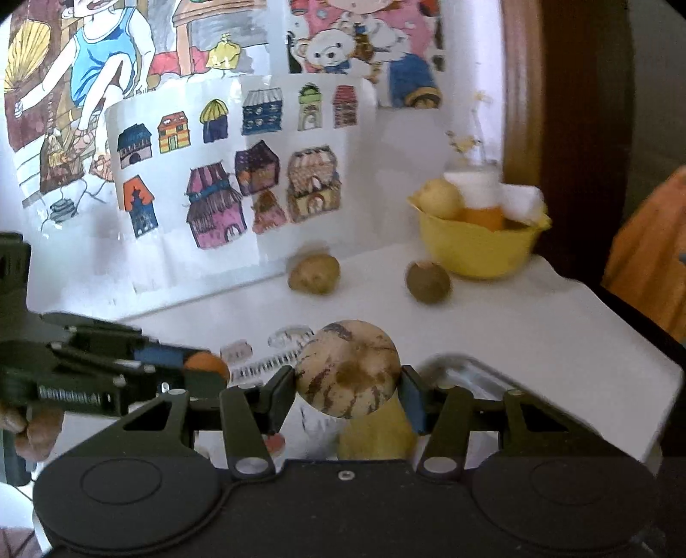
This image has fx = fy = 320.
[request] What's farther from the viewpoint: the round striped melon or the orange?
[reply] In terms of distance to the camera, between the round striped melon and the orange the larger belongs to the orange.
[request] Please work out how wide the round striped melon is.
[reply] The round striped melon measures 0.042 meters across.
